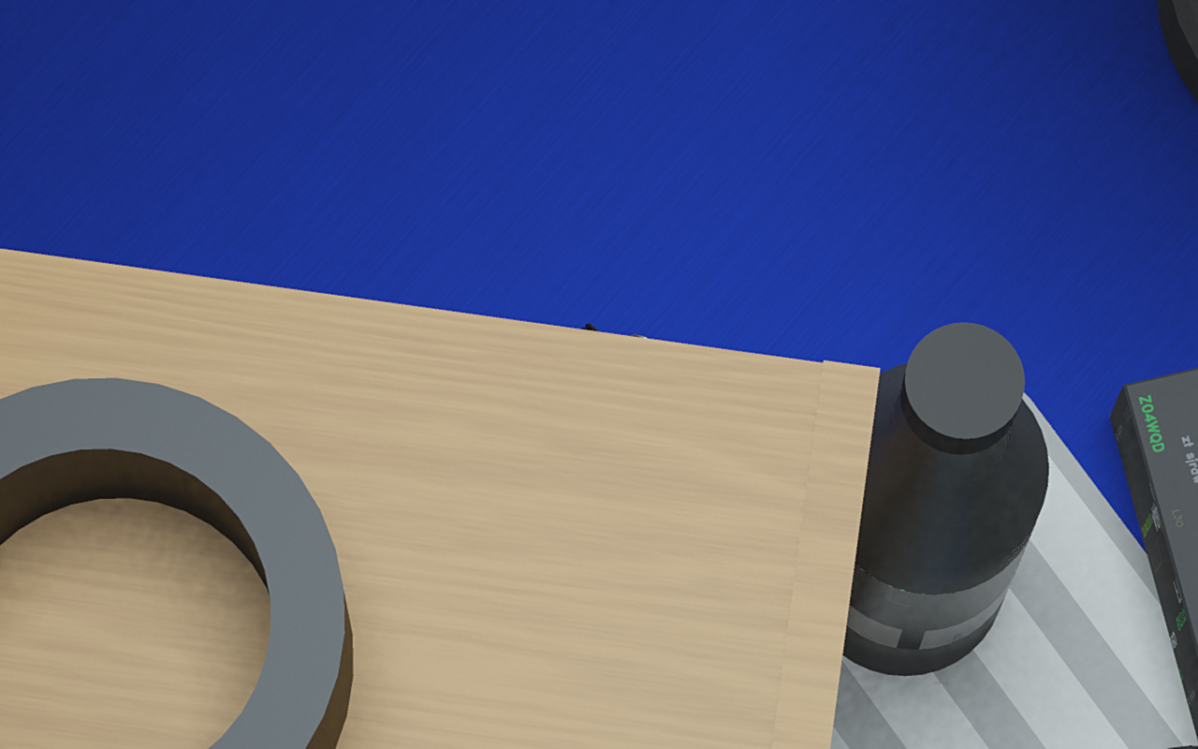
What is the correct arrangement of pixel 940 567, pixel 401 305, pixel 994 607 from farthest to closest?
pixel 994 607 > pixel 940 567 > pixel 401 305

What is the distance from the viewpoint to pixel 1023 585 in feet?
4.815

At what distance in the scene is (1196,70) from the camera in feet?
4.871

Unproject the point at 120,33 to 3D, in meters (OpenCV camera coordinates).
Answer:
(-0.145, -0.103, 1.509)

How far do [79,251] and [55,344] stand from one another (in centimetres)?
34.9

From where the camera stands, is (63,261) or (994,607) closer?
(63,261)

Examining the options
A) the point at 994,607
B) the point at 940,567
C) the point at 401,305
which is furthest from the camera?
the point at 994,607

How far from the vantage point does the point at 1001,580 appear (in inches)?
53.86

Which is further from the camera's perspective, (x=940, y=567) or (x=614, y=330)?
(x=614, y=330)

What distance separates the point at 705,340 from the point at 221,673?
1.266 ft

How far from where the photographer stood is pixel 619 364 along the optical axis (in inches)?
45.10

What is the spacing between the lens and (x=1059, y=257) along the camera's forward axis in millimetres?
1493

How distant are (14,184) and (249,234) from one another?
7.2cm

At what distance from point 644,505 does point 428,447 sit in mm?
51

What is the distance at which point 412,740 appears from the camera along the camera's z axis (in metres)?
1.123

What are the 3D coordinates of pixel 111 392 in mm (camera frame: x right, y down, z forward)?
(-107, 4, 1093)

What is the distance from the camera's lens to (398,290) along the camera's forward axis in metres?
1.489

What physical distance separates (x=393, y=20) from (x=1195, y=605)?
303 millimetres

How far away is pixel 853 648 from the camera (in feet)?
4.739

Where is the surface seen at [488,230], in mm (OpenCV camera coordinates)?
(-33, -43, 1494)

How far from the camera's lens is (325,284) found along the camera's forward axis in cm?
149.0
